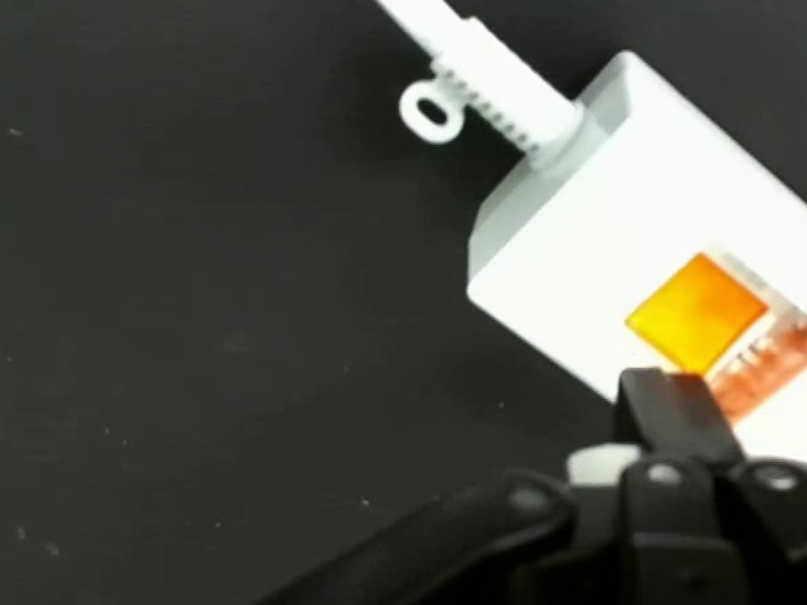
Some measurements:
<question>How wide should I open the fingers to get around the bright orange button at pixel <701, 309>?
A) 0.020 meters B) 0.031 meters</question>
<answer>A</answer>
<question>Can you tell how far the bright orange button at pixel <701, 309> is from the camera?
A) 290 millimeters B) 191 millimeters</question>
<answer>B</answer>
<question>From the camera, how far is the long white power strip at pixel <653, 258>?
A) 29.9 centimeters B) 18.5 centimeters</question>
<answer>B</answer>
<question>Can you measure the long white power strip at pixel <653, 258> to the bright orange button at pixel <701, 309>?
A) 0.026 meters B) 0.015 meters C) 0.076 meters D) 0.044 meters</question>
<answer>B</answer>
